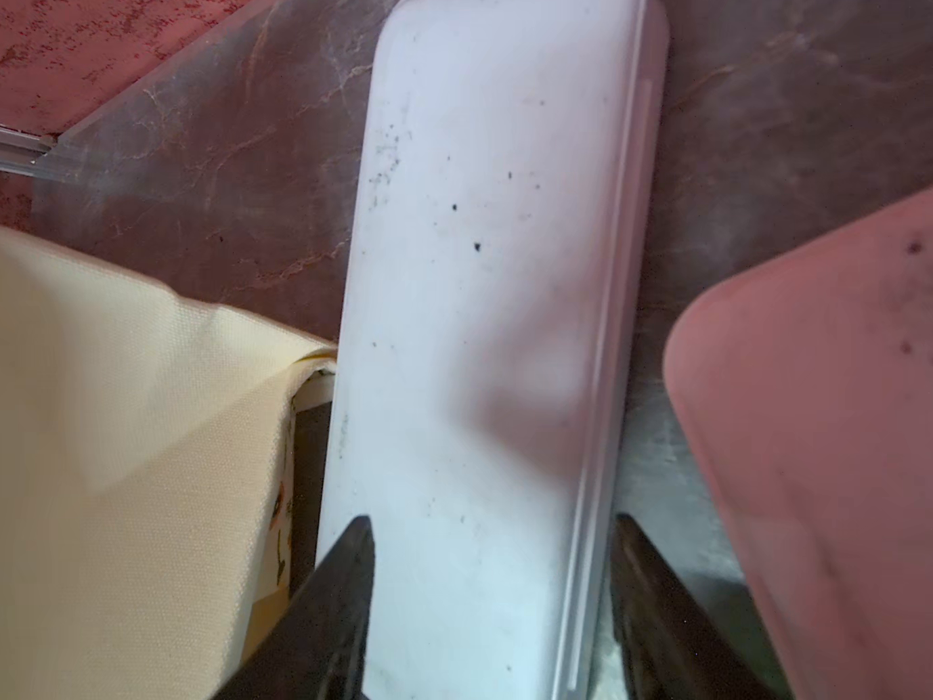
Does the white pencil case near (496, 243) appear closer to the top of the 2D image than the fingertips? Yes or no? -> Yes.
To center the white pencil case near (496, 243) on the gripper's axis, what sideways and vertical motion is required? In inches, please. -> Move the gripper 0.1 in right and 1.8 in up.
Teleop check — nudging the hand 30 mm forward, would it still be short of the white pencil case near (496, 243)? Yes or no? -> Yes
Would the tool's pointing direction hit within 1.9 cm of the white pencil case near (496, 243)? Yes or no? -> No
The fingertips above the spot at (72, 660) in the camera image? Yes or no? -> Yes.
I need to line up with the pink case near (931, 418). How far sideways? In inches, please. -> Probably 2.7 in right.
